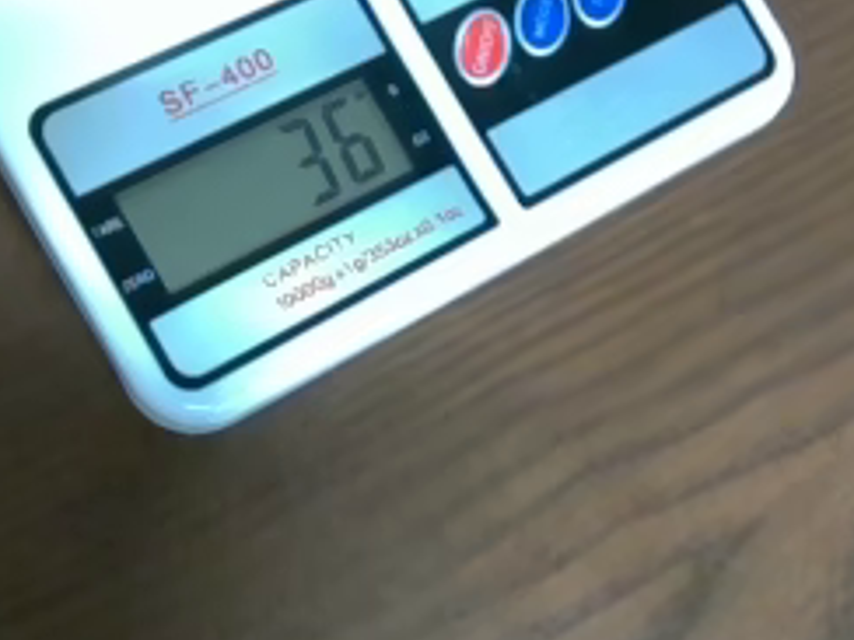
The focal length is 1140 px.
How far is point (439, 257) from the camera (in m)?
0.207
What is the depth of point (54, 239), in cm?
19.0
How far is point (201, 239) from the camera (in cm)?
19.7
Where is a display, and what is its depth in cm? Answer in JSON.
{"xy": [320, 155], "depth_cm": 20.4}
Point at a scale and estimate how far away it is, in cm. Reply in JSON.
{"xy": [337, 5], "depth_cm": 21.0}
